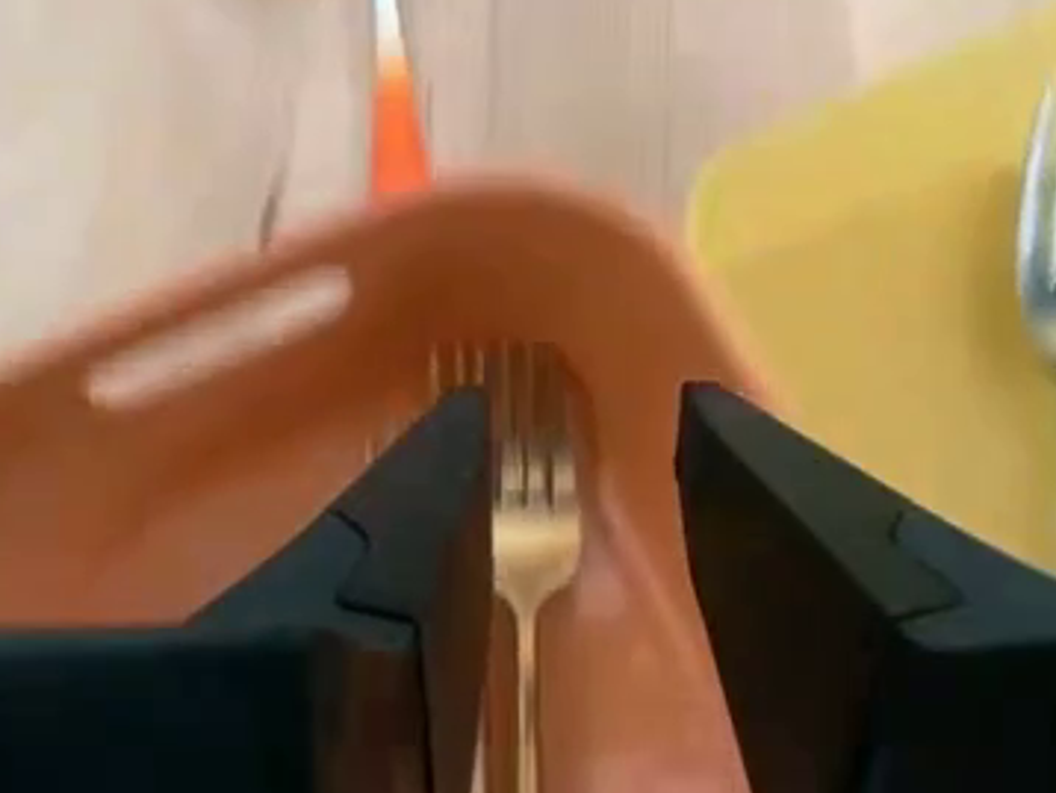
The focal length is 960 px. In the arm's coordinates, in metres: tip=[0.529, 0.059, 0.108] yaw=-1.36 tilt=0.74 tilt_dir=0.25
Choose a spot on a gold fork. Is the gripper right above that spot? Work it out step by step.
Gold fork: at (535, 496)
Going straight down, the gripper lands at: (549, 554)
Offset right in the picture: about -0.002 m
Offset up in the picture: about 0.011 m
Picture right, in the arm's axes = (cos(yaw), sin(yaw)) = (cos(-1.36), sin(-1.36)) = (0.209, -0.978)
Picture up, in the arm's axes = (-sin(yaw), cos(yaw)) = (0.978, 0.209)
Move = offset right * picture right + offset up * picture up = -0.002 * (0.209, -0.978) + 0.011 * (0.978, 0.209) = (0.010, 0.004) m
Target = tip + move = (0.529, 0.059) + (0.010, 0.004) = (0.539, 0.063) m
Distance to move = sqrt(0.010^2 + 0.004^2) = 0.011 m
Lined up (within 0.02 m)? 0.011 < 0.02, so yes
